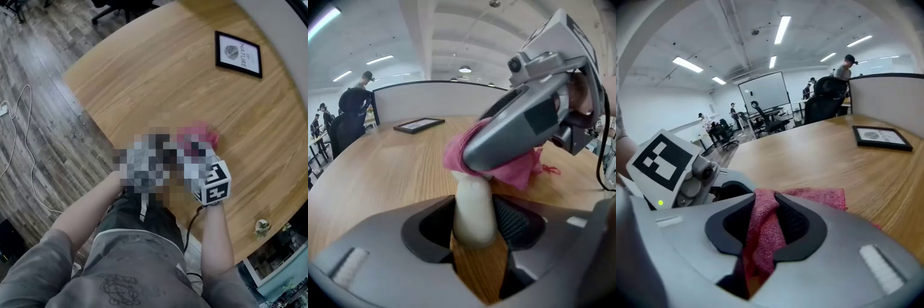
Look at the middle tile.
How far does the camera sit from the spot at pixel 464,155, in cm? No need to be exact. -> 6 cm
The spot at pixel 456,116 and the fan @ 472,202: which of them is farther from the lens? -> The spot at pixel 456,116
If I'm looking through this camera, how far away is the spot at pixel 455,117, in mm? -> 600 mm
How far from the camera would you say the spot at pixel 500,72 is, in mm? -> 4628 mm
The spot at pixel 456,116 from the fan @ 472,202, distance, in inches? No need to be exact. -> 25 in
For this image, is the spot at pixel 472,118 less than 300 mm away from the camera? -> No
